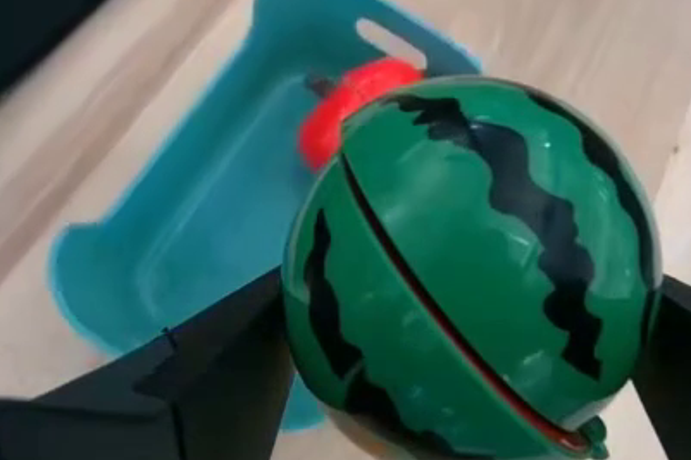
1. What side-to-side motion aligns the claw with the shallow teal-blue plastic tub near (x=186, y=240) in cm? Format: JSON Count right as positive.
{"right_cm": -9.9}
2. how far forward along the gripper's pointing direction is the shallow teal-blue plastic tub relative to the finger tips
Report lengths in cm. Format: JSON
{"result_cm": 11.0}
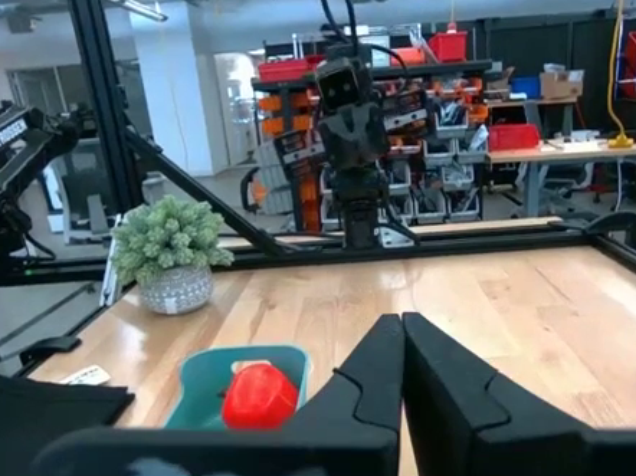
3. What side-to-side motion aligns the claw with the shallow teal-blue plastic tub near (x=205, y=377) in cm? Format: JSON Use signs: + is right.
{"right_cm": -13.2}
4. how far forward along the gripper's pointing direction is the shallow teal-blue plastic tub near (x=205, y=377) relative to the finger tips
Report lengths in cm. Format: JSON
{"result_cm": 22.3}
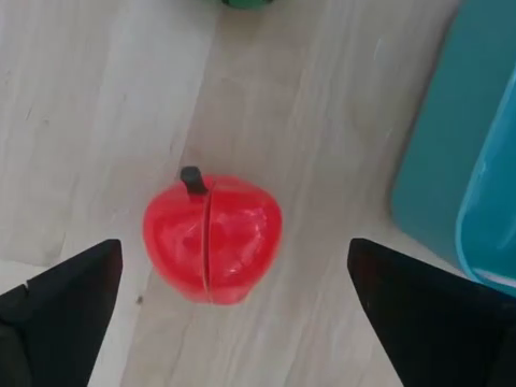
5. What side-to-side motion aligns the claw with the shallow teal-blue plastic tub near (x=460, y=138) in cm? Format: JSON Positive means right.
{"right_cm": 9.6}
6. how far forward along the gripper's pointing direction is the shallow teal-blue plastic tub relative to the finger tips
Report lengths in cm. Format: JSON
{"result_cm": 4.8}
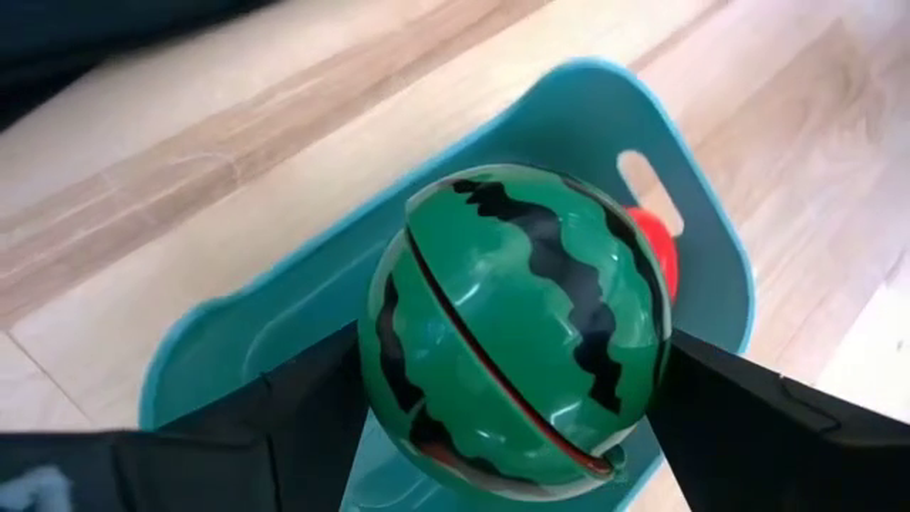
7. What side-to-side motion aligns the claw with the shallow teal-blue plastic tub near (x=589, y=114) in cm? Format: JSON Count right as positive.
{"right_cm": 3.2}
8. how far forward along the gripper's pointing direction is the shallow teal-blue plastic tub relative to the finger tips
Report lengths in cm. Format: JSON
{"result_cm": 5.7}
